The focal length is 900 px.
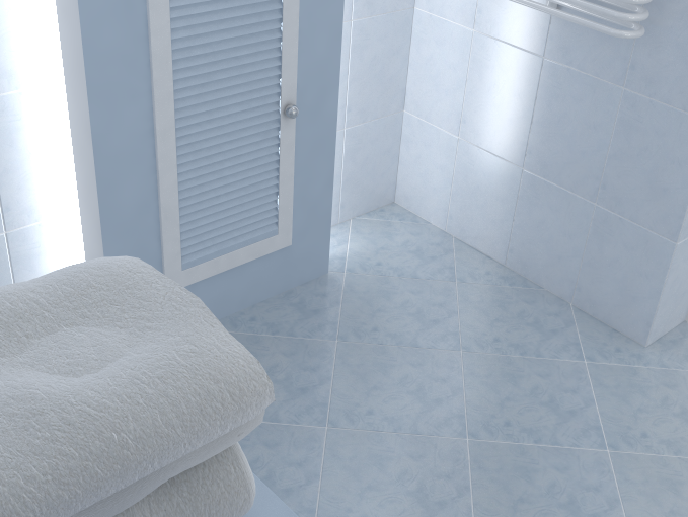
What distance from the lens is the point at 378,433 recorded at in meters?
2.10

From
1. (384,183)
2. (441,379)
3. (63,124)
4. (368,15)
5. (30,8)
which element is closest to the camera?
(30,8)

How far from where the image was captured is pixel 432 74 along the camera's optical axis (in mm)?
2731

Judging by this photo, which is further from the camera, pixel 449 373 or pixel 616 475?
pixel 449 373

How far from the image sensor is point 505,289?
2645mm

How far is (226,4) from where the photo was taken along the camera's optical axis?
2003 millimetres

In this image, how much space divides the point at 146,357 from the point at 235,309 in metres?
1.86

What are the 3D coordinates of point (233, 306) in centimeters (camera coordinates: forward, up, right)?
(246, -13, -30)

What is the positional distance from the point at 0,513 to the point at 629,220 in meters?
2.08

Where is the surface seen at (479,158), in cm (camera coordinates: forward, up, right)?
(269, 30, 41)

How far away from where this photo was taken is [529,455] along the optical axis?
2.06m

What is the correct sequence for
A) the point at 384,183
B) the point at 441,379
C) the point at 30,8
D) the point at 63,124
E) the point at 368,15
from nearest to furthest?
the point at 30,8 < the point at 63,124 < the point at 441,379 < the point at 368,15 < the point at 384,183

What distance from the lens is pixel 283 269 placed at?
252cm

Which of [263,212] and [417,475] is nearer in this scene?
[417,475]

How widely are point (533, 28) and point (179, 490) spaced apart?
202 cm

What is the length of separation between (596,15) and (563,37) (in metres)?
0.15

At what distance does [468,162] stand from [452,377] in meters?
0.75

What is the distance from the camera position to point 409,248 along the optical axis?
9.21 ft

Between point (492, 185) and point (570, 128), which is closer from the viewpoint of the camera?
point (570, 128)

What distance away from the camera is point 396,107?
285 centimetres

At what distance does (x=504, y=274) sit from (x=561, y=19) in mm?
780

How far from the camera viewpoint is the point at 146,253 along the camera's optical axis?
217 cm

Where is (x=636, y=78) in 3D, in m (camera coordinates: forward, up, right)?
(2.20, 0.44, 0.72)
